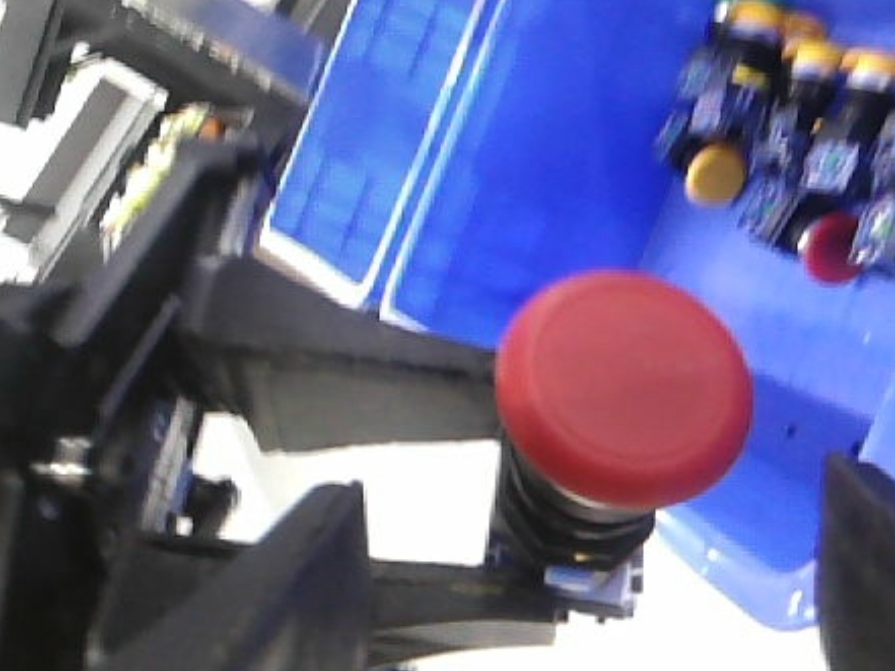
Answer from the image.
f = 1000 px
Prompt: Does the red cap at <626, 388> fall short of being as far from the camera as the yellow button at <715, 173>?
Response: yes

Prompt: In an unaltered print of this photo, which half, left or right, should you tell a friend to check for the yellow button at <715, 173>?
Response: right

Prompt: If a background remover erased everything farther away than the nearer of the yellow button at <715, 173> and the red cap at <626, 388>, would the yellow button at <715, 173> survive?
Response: no

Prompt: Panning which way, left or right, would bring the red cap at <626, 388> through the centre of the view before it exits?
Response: right

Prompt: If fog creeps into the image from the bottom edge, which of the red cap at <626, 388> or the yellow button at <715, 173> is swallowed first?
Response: the red cap

